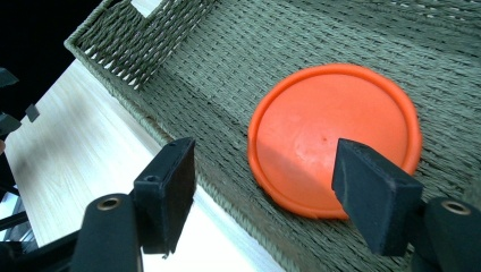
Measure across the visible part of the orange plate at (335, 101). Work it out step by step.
True span ≈ 14.9 cm
Opposite edges: (261, 185), (402, 89)
Apparent span = √((402 - 261)² + (185 - 89)²) = 171 px
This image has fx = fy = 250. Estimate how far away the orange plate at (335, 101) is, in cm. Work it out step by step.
Depth = focal length · true span / apparent span = 250 · 14.9 / 171 = 21.8 cm
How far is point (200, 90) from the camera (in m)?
0.33
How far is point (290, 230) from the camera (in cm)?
22.7
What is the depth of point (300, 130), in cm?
23.6
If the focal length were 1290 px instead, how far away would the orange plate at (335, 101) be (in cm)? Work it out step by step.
Depth = focal length · true span / apparent span = 1290 · 14.9 / 171 = 112.4 cm
